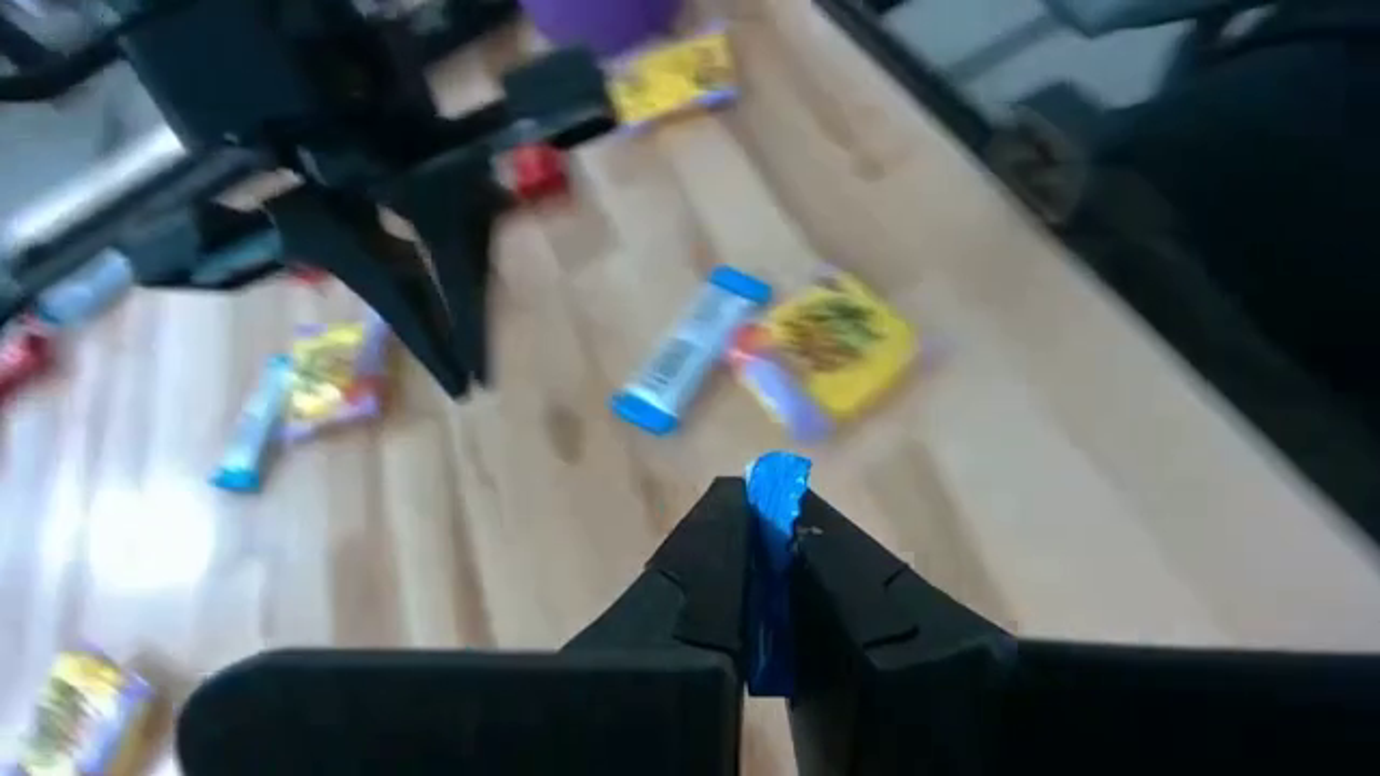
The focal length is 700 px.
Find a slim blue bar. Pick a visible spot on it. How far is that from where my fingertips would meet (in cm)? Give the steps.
Where the fingertips would meet: pixel (759, 515), depth ≈ 11.0 cm
Slim blue bar: pixel (775, 492), depth ≈ 9.4 cm
Ahead = object depth - fingertip depth = 9.4 - 11.0 = -1.6 cm
Right of the fingertips ≈ 0.1 cm
Down from the fingertips ≈ -0.6 cm
Straight-line distance = √(ahead² + right² + down²) = √((-1.6)² + 0.1² + (-0.6)²) = 1.7 cm
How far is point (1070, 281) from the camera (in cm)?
31.0
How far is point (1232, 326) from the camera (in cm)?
26.6
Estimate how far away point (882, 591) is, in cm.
6.8
